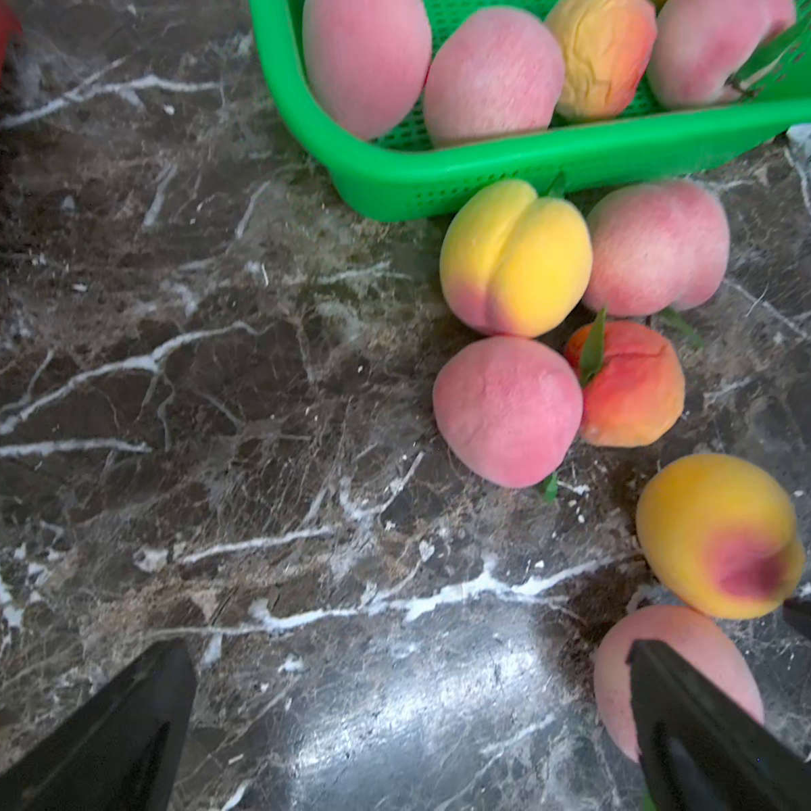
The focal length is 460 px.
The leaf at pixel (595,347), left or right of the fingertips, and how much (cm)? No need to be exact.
About 10 cm right, I think.
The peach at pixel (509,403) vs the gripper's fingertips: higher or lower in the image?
In the image, the peach at pixel (509,403) appears higher than the gripper's fingertips.
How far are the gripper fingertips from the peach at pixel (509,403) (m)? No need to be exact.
The gap is 0.14 m.
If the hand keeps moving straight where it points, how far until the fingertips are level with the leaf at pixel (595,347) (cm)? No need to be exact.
Around 17 cm to go.
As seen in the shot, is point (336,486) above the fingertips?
Yes.
